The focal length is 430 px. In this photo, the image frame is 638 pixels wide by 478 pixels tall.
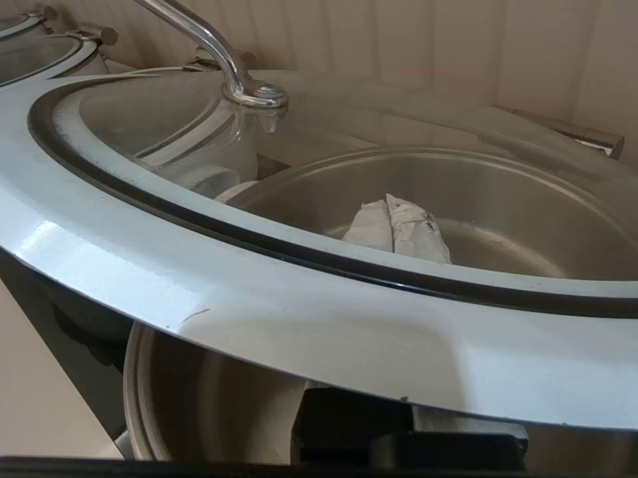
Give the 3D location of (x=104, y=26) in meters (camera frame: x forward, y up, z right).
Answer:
(0.851, 0.408, -0.409)

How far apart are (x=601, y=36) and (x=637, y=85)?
0.162 feet

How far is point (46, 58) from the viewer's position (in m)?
0.83

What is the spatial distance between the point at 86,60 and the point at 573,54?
2.472 ft

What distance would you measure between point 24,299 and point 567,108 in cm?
57.7

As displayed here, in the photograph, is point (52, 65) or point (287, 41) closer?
point (287, 41)

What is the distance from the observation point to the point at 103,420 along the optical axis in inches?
13.34

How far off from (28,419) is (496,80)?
0.50 metres

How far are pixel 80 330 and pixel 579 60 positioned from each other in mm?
509

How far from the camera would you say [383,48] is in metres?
0.48

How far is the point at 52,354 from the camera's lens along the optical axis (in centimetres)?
40.6

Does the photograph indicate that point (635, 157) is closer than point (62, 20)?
Yes

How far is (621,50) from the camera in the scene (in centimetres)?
31.9

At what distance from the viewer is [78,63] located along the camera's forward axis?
0.74 m

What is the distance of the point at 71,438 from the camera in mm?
333

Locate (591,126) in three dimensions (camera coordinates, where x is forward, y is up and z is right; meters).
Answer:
(0.362, 0.101, 0.244)

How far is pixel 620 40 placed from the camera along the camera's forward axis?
0.32 m

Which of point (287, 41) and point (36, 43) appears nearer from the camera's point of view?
point (287, 41)

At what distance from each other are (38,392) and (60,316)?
0.09 metres

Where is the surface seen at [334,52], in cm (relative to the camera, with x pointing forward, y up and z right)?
(53.1, 23.1, 2.0)

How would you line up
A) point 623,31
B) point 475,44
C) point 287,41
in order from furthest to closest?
point 287,41
point 475,44
point 623,31

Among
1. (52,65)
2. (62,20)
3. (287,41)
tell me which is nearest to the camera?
(287,41)

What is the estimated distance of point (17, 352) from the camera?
1.369 ft
